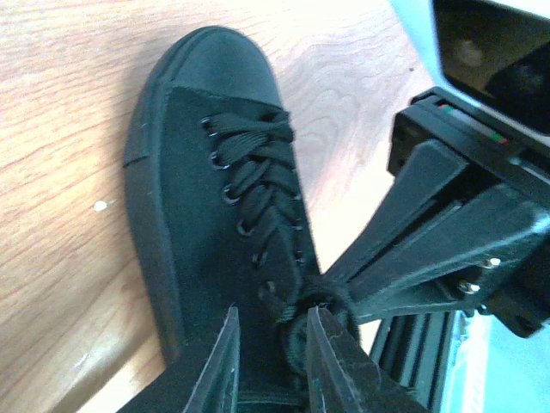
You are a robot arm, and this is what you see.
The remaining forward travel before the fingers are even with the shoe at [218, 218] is 0.056 m.
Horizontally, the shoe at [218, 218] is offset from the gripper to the left.
